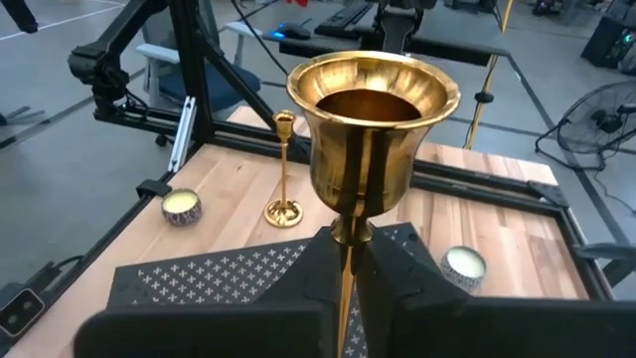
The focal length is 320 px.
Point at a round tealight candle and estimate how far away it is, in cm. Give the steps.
Position in the image: (180, 200)
Endpoints: (163, 202), (197, 202)
Span in the image = 197 - 163 = 34 px
True span ≈ 5.6 cm
Depth = focal length * true span / span in the image = 320 * 5.6 / 34 = 52.7 cm
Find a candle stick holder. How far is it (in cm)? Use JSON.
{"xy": [283, 209], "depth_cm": 55.8}
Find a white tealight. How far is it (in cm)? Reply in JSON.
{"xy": [464, 260], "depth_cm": 47.5}
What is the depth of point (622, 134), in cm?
211.3
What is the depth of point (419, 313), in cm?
5.5
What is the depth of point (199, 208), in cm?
53.5
